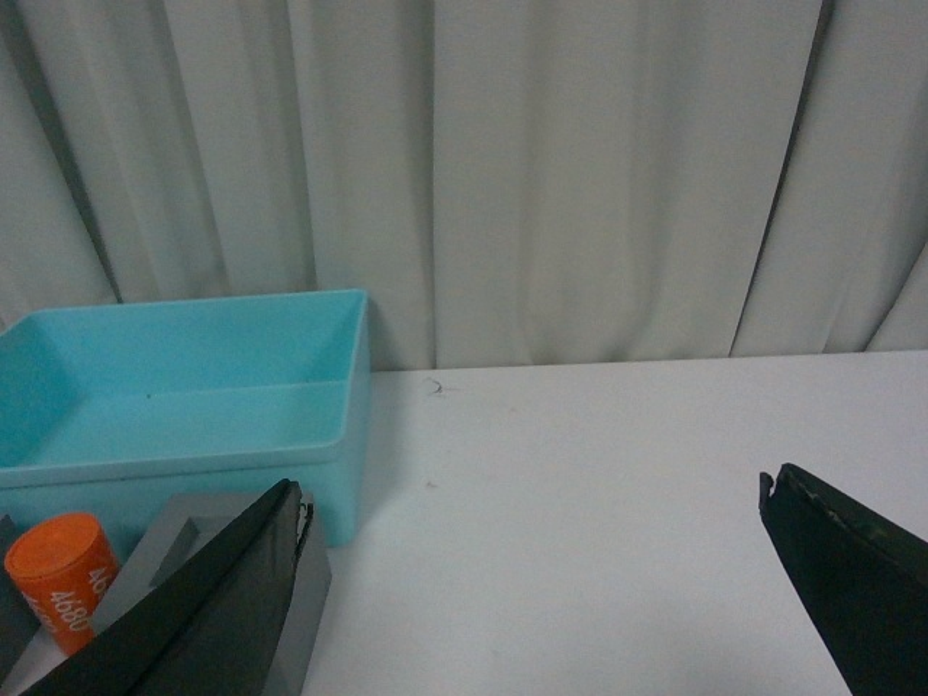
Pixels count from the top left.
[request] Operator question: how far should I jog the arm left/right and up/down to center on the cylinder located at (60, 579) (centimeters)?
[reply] Left: 23.0 cm, then down: 19.4 cm.
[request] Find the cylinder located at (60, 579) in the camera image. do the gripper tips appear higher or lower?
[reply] Higher.
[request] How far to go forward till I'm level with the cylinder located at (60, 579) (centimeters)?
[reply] 13.3 cm.
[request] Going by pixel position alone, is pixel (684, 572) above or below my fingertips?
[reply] Below.
